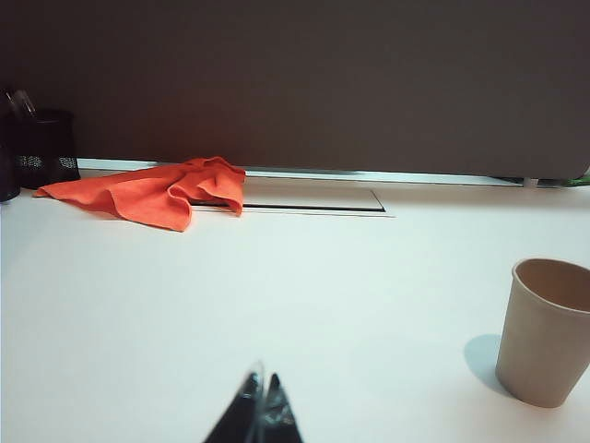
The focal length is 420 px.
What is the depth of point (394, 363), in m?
0.34
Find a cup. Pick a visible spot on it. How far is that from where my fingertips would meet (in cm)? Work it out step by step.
Where the fingertips would meet: at (261, 390), depth ~ 9.5 cm
Cup: at (546, 330), depth ~ 28.5 cm
Ahead = object depth - fingertip depth = 28.5 - 9.5 = 19.0 cm
Right of the fingertips ~ 17.4 cm
Down from the fingertips ~ 3.6 cm
Total distance = sqrt(ahead**2 + right**2 + down**2) = sqrt(19.0**2 + 17.4**2 + 3.6**2) = 26.0 cm
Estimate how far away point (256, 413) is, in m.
0.29
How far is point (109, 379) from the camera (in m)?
0.31
